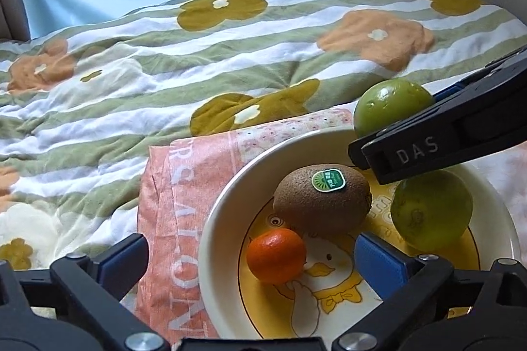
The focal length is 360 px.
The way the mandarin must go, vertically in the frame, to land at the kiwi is up.
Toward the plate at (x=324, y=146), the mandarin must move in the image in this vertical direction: up.
